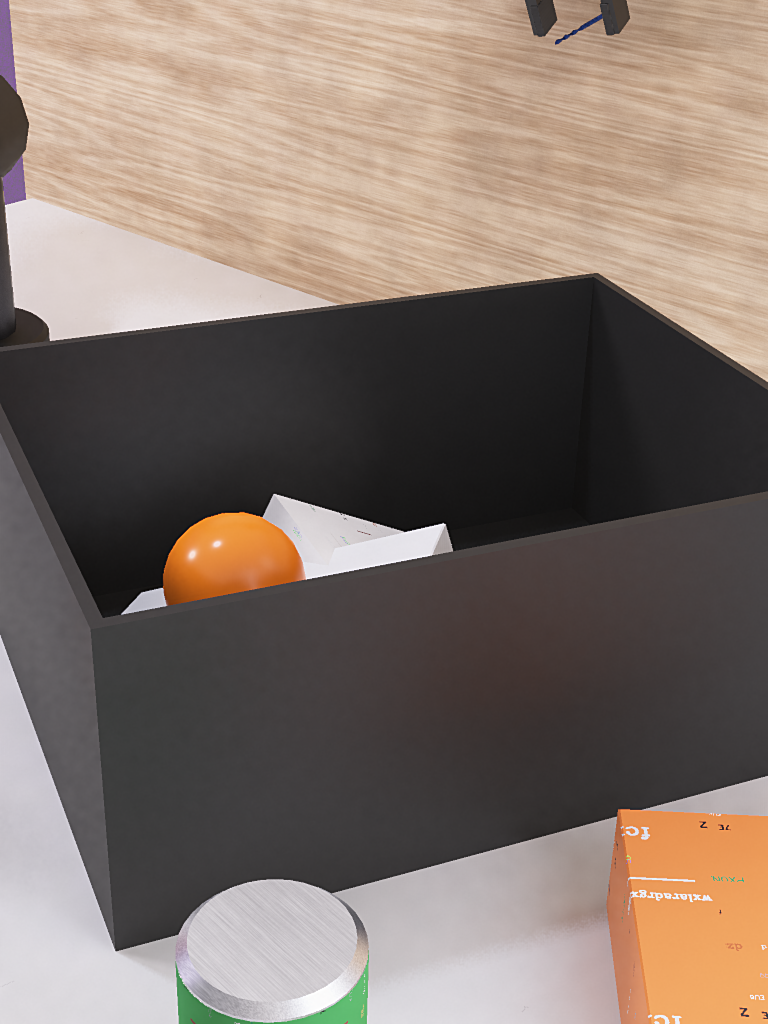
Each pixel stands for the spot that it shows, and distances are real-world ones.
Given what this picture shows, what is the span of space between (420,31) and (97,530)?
0.541 m

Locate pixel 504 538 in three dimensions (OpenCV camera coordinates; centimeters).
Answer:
(8.0, 1.8, 101.5)

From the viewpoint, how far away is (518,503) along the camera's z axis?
1035mm

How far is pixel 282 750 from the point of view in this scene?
667mm

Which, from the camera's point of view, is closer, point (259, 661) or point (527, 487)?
point (259, 661)

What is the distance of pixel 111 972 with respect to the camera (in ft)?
2.200

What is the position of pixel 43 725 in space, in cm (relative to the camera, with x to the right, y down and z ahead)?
(-17.5, 10.9, 78.6)

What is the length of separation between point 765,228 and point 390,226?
359 millimetres

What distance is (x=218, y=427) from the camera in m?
0.919

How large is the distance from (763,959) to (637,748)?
0.162 m

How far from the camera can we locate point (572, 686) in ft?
2.357

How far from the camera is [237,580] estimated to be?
2.351 feet

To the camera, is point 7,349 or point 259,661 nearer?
point 259,661

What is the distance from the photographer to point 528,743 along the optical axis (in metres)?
0.724

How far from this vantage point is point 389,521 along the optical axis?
1000 millimetres

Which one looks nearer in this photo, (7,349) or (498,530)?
(7,349)

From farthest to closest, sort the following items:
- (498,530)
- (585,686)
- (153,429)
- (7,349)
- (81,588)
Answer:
1. (498,530)
2. (153,429)
3. (7,349)
4. (585,686)
5. (81,588)

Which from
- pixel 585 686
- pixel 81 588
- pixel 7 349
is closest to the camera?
pixel 81 588

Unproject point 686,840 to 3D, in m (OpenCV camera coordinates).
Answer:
(0.132, 0.143, 0.669)

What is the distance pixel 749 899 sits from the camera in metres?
0.638

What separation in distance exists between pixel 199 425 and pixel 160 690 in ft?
1.026

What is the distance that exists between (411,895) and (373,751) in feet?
0.263

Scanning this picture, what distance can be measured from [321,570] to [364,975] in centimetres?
33.1
